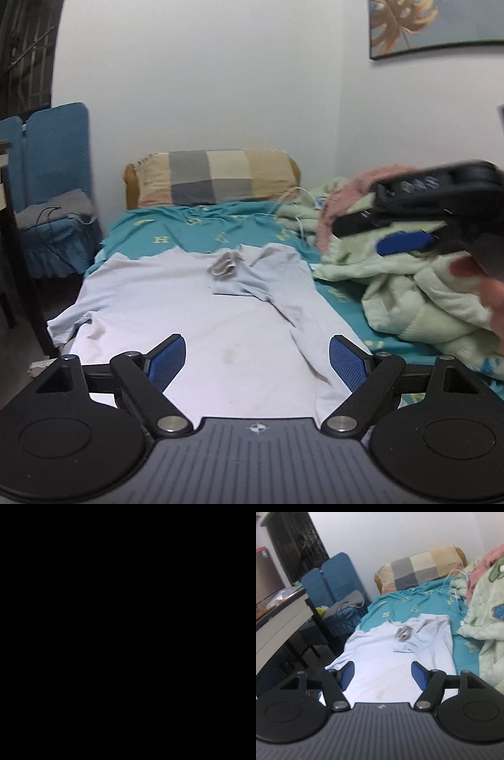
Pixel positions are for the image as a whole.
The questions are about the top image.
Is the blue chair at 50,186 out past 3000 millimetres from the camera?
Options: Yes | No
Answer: No
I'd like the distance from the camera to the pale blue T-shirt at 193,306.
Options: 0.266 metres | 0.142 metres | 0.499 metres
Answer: 0.499 metres
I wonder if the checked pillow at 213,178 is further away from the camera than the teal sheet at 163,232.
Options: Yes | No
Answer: Yes
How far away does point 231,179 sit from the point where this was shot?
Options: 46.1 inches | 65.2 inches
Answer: 46.1 inches
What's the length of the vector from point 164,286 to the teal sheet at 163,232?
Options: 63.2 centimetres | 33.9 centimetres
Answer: 33.9 centimetres
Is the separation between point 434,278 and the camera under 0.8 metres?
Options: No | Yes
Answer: Yes
